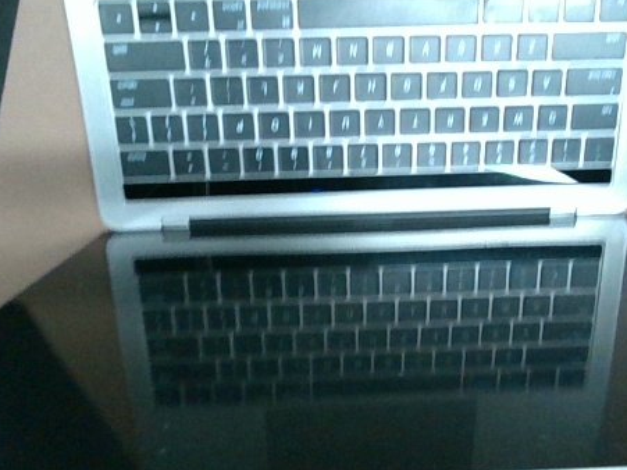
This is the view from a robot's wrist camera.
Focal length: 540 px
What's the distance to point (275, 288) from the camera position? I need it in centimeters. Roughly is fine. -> approx. 23 cm
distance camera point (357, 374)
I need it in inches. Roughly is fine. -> approx. 6 in
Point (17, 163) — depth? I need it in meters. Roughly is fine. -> approx. 0.30 m
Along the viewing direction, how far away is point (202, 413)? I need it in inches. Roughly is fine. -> approx. 6 in
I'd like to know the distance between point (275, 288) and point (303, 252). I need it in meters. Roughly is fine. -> approx. 0.04 m
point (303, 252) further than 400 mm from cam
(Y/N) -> N
